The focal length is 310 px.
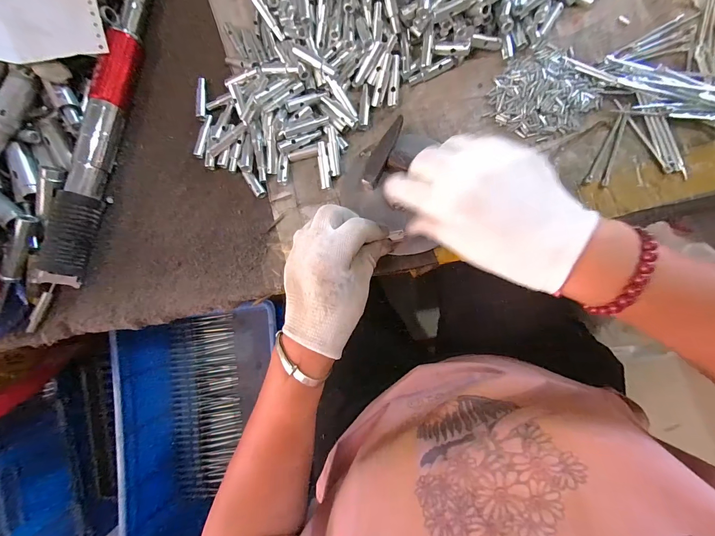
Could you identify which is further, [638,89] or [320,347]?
[638,89]

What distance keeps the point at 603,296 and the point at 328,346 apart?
7.97 inches

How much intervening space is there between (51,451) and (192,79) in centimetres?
78.5

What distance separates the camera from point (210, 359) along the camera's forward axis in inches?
26.17

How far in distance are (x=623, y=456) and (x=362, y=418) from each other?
9.64 inches

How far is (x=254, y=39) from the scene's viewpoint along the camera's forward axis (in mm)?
366

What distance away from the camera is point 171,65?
378mm

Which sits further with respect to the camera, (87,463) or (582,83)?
(87,463)

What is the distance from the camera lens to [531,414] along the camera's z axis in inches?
9.94

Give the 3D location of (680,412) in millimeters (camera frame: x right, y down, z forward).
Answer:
(392, 176, 381)

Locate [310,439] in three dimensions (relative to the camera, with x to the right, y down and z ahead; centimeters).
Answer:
(-4.4, 16.2, 29.6)

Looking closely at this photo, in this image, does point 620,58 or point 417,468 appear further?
point 620,58

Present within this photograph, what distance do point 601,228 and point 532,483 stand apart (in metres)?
0.17

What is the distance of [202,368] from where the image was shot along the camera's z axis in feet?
2.16

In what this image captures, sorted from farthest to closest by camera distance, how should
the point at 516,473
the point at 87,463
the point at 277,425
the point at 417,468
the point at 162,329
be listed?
the point at 87,463 > the point at 162,329 > the point at 277,425 > the point at 417,468 > the point at 516,473

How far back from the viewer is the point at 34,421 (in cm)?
62.1

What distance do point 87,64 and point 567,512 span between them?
59.7 cm

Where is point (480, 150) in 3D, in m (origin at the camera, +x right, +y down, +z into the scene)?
(0.085, -0.081, 0.216)

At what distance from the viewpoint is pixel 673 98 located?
0.30m

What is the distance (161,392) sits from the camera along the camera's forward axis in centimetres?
59.7

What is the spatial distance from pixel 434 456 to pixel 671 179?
33.9 centimetres

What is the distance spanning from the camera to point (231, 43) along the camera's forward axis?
0.38 metres

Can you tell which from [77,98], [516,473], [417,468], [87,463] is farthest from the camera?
[87,463]
